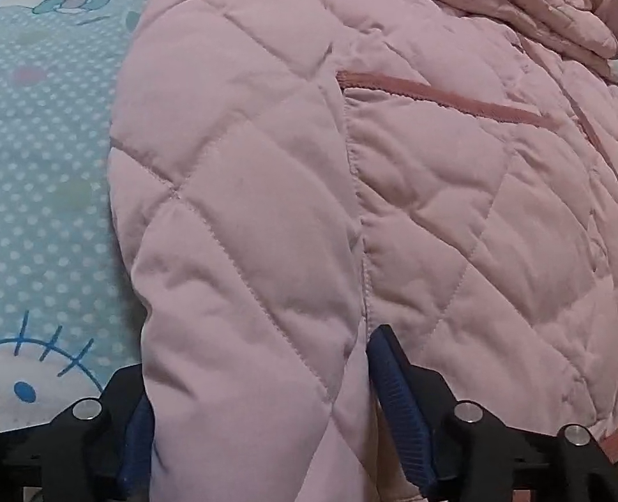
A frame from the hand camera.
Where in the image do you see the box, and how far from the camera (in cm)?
I don't see any box in this image.
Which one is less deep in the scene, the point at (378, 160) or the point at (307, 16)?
the point at (378, 160)
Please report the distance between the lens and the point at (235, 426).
~7.7 cm
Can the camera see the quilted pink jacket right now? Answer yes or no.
yes
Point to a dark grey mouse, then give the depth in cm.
There isn't a dark grey mouse in this view.
